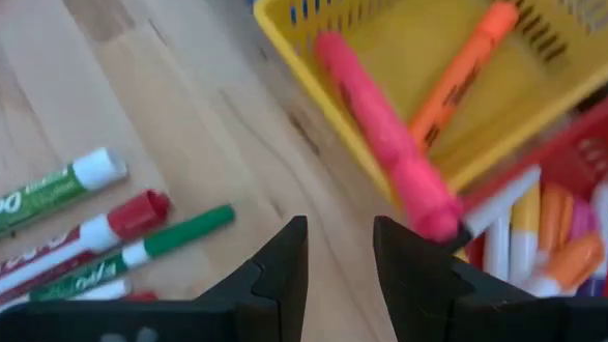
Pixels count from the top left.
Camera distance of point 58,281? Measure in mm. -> 168
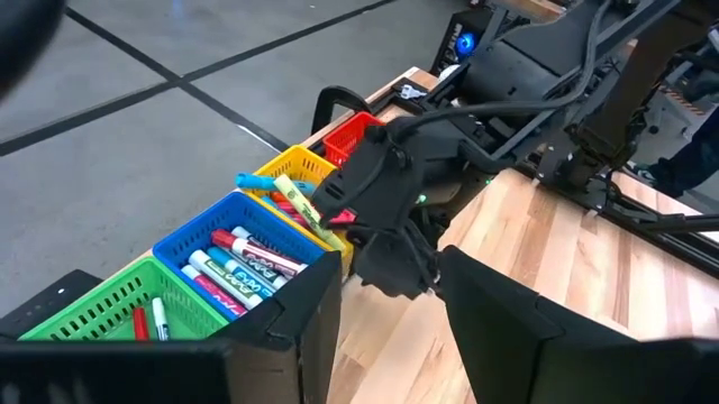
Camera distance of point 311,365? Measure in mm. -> 68
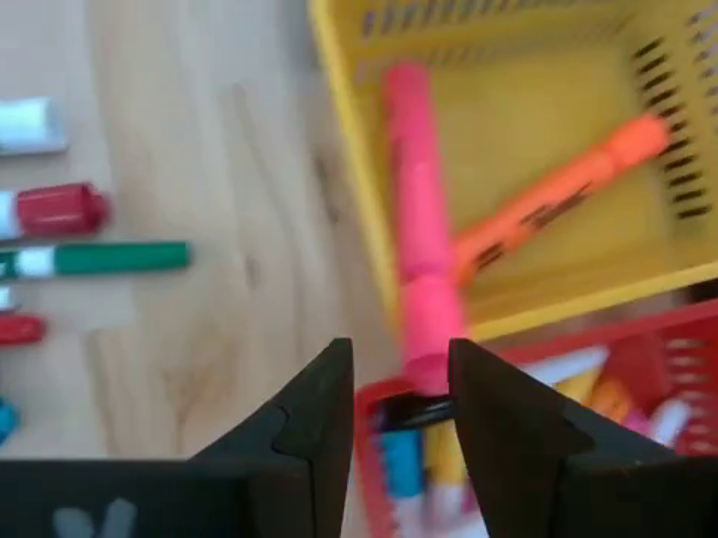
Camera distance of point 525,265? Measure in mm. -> 199
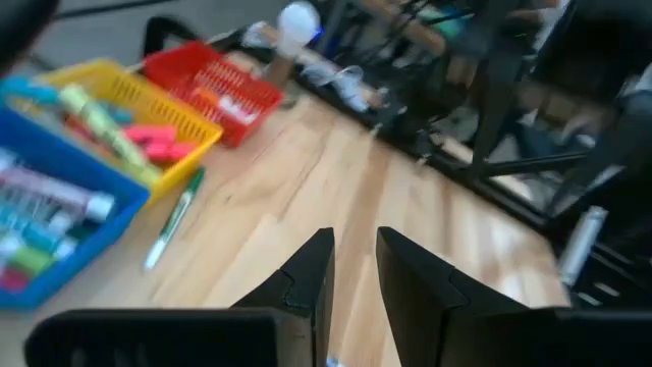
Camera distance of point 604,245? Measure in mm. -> 676
